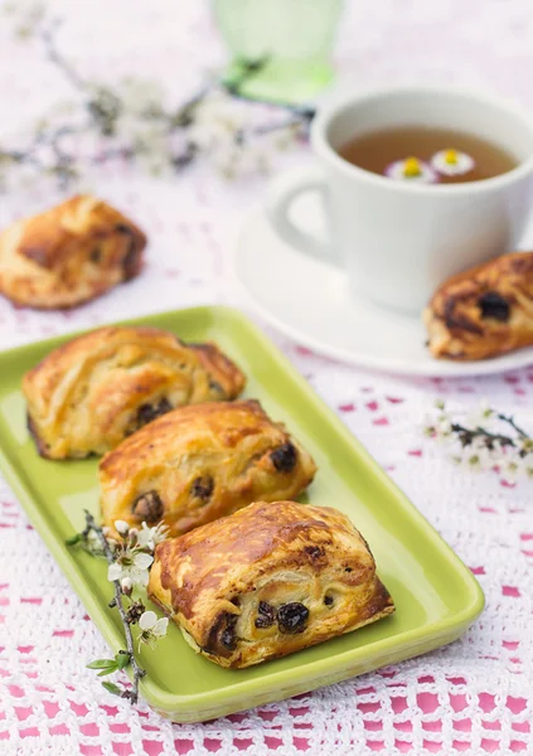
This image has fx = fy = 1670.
Q1. Do you think the teacup handle or the thin twig at (119, 605) is closer to the camera? Reply in plain English.
A1. The thin twig is closer to the camera.

Q2. i need the depth for the golden baked pastry at (269, 582)
Report lengths in metres. Reply in plain English.
A2. The camera is 0.551 meters from the golden baked pastry at (269, 582).

Q3. Distance, the golden baked pastry at (269, 582) to the teacup handle at (282, 207), in metres? Reply in plain English.
A3. Straight line: 0.213 meters.

Q4. Say which is more distant from the camera: the point at (504, 509) or the point at (294, 100). Reply in plain English.
A4. The point at (294, 100).

